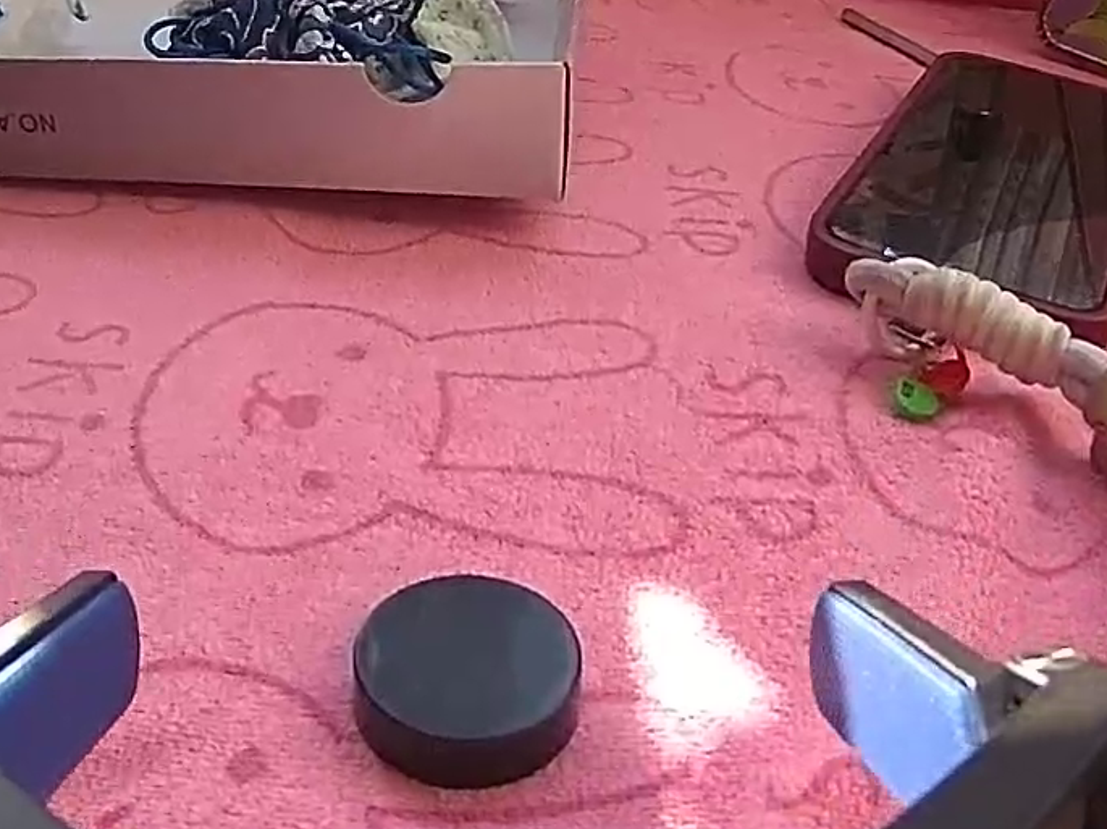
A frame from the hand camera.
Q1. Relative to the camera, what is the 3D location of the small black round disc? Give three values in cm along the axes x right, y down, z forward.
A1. -0.3, 5.2, 16.1

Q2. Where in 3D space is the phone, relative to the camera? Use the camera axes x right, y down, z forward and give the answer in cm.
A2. 13.6, -3.4, 30.8

